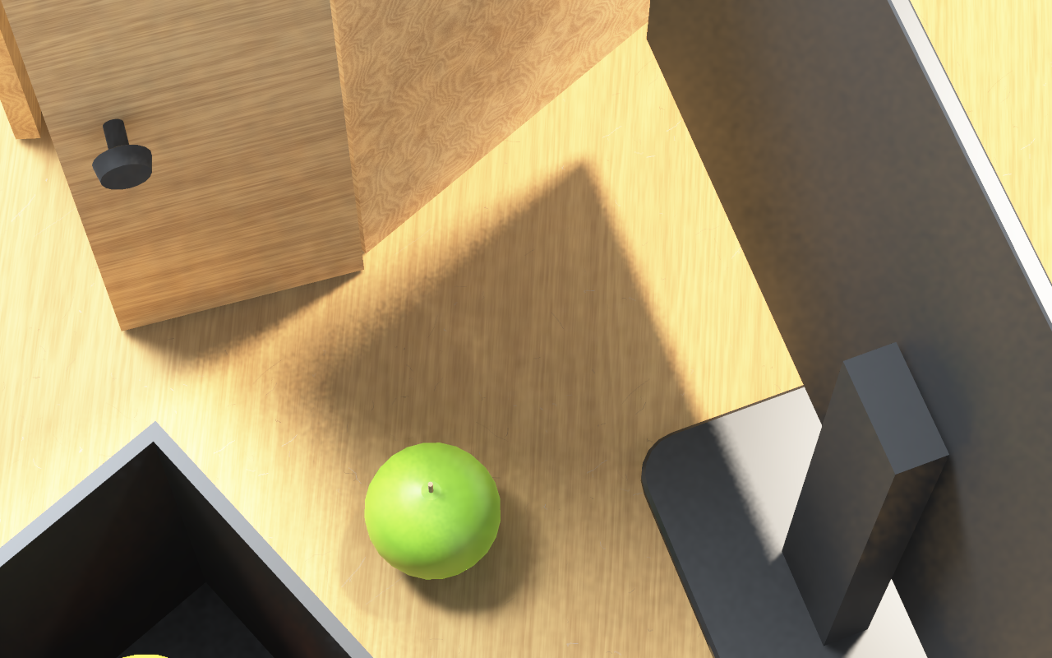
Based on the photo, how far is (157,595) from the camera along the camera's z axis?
1320 mm

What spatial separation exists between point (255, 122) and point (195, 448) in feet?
0.749

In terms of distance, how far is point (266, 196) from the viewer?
4.309ft

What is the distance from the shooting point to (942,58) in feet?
4.871

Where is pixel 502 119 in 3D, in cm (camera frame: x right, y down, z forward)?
(-1.3, -11.6, 143.8)

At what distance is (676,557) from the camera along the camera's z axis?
1.360m

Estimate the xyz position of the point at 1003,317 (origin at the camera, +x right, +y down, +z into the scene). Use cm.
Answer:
(17.9, -0.4, 97.2)

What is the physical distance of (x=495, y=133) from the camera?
1.446 m

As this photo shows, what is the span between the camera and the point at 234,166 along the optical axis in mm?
1274

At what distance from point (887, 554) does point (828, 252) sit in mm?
149

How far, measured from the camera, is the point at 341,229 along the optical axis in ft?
4.507

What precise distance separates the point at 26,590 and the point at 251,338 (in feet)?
0.893

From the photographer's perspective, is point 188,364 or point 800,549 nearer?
point 800,549

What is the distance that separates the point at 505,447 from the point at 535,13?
232 mm

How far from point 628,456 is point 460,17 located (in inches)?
10.21

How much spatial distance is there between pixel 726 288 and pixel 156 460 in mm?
383

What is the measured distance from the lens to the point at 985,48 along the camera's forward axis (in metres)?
1.487

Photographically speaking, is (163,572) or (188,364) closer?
(163,572)

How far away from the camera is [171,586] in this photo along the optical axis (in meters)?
1.325

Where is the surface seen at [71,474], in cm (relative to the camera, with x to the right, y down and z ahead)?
(-24.3, 7.8, 138.6)

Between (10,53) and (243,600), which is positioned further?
(10,53)
